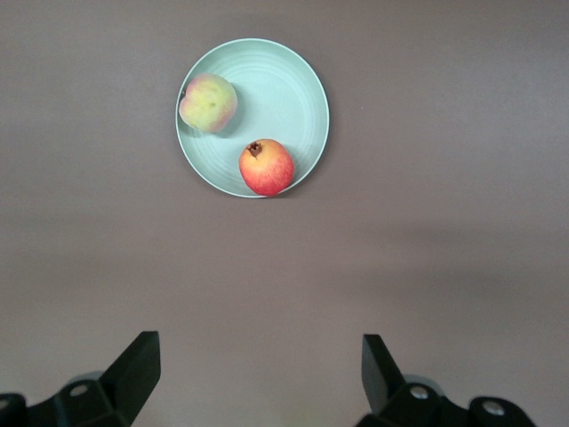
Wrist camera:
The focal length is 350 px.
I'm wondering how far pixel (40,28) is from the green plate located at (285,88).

38.3 cm.

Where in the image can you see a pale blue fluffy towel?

I can't tell, because I don't see any pale blue fluffy towel.

